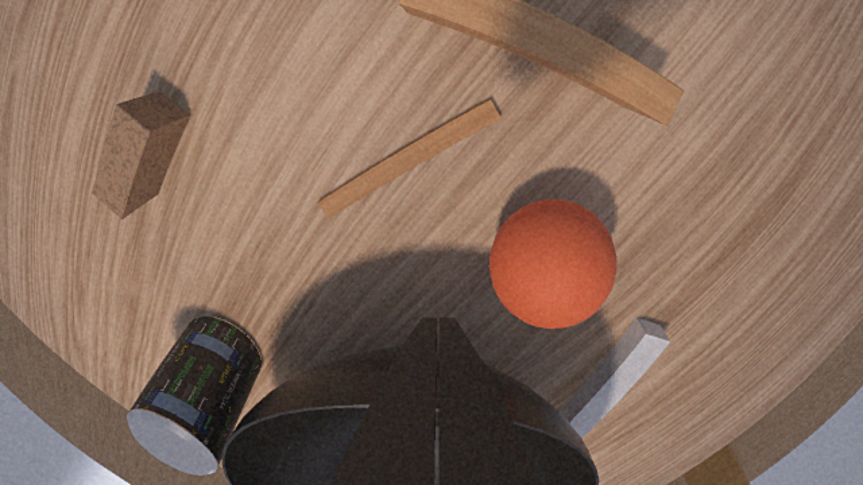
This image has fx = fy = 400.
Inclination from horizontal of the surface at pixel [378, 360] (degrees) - 62 deg
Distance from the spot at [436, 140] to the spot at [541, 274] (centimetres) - 9.1 centimeters
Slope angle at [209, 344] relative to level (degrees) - 90 deg
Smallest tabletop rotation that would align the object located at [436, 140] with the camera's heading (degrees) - 56 deg
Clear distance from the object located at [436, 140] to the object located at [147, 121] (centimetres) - 10.2 centimeters
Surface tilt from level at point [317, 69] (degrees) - 0 deg
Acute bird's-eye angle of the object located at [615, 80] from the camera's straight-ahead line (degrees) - 72 deg
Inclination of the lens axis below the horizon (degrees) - 62 deg
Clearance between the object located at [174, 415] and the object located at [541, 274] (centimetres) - 19.7 centimeters
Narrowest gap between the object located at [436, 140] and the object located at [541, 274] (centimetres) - 4.8 centimeters
